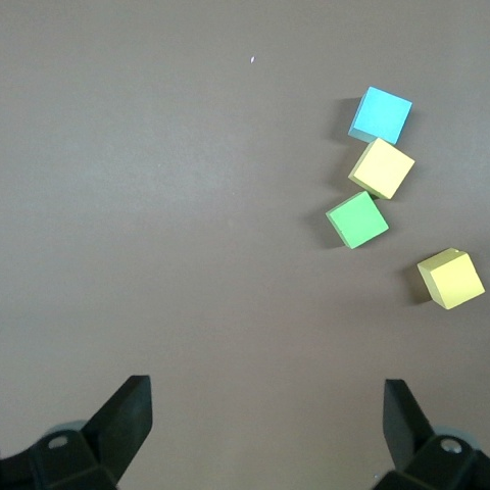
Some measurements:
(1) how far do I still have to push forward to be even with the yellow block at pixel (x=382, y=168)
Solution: Still 38.1 cm.
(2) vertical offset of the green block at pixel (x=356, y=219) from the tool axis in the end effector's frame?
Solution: It's 6.9 cm up.
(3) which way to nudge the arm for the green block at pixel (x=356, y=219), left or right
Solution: right
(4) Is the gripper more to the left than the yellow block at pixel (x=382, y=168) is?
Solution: Yes.
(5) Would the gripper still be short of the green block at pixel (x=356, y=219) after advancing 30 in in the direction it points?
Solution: No.
